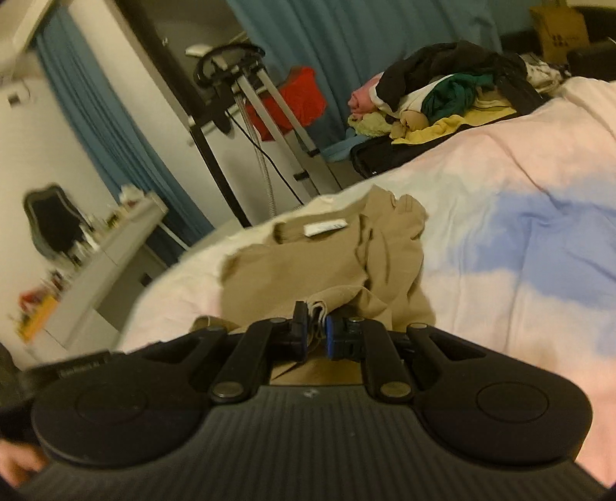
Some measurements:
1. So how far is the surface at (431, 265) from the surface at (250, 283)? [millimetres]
roughly 201 mm
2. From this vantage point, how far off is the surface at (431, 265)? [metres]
Close to 0.271 m.
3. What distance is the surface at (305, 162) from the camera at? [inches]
The depth is 42.9 in.
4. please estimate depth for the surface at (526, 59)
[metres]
The camera is 0.830 m from the surface at (526, 59).
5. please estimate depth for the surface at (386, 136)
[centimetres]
102.4 cm or so.
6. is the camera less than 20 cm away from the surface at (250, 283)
No
